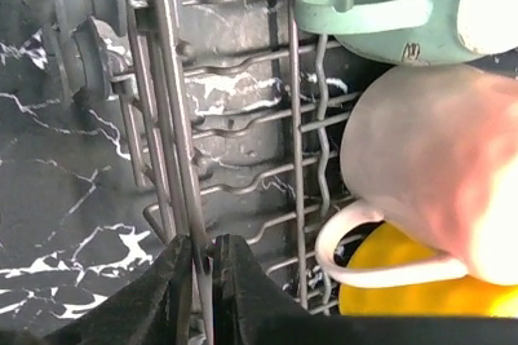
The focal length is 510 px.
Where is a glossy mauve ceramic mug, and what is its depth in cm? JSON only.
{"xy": [459, 154], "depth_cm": 19.9}
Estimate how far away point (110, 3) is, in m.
0.133
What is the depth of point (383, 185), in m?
0.240
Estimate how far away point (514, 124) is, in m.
0.190
